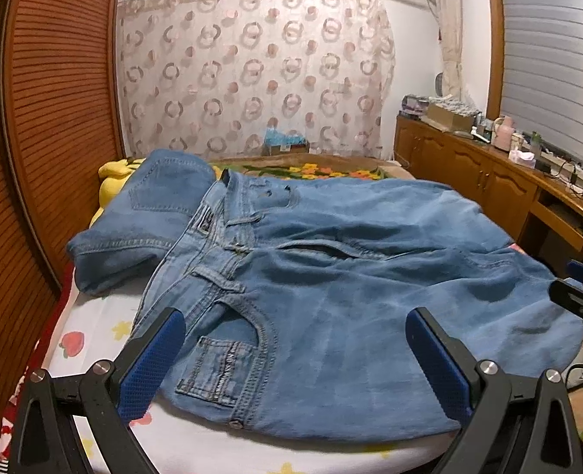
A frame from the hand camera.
Between point (467,63) and point (370,378), the more distant from the lens is point (467,63).
The estimated distance from point (144,223) to point (370,378) is 29.5 cm.
The estimated depth of point (144,223) from the camera is 29.3 cm.
Looking through the camera, point (227,135) is about 199.6 cm away.
